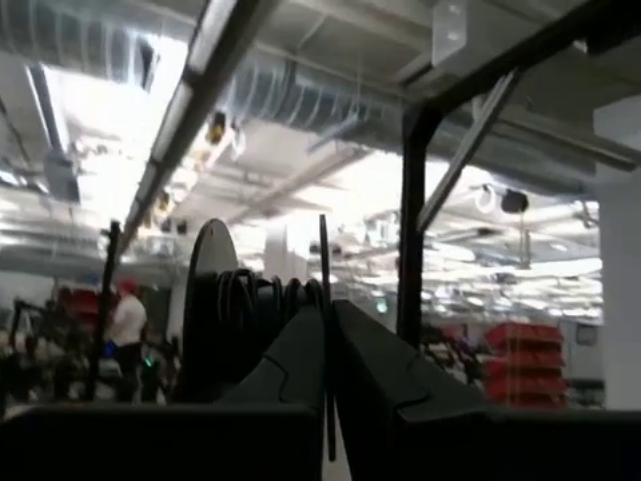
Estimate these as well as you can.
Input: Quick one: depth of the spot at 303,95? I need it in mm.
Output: 2665mm
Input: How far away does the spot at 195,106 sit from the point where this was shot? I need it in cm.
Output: 198.3cm
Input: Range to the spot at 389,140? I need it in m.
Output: 3.095m
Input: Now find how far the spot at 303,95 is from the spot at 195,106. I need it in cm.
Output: 87.3cm
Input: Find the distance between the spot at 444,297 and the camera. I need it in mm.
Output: 5372mm
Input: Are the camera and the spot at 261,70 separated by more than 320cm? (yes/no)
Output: No
